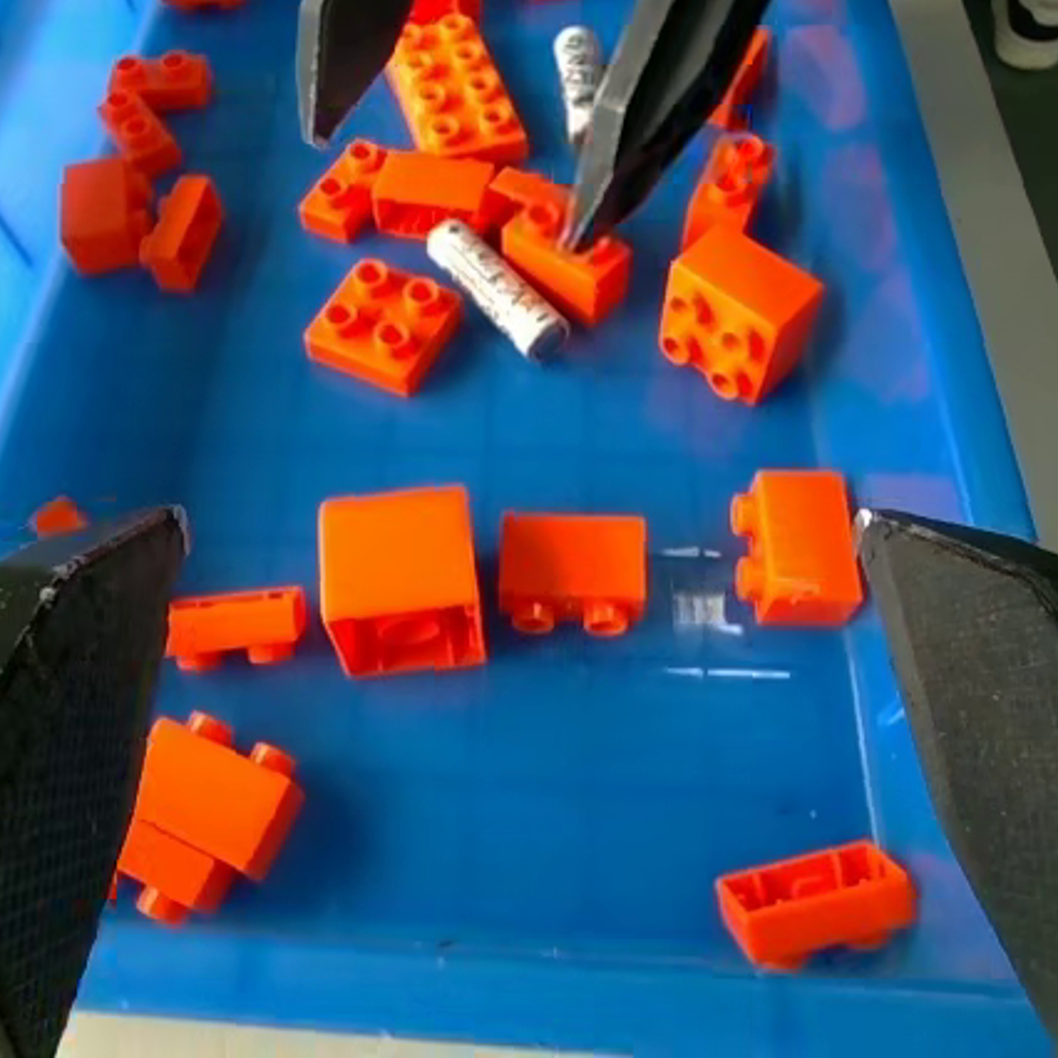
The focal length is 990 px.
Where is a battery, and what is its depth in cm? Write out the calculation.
Location: (460, 252)
Endpoints: (435, 227), (558, 350)
Size in pixels = √((558 − 435)² + (350 − 227)²) = 174 px
Real size ≈ 4.5 cm
Depth = focal length × real size / size in pixels = 990 × 4.5 / 174 = 25.6 cm
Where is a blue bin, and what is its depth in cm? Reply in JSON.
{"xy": [520, 828], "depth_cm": 18.4}
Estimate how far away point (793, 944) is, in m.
0.16
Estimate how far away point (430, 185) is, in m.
0.25
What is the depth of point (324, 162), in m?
0.28
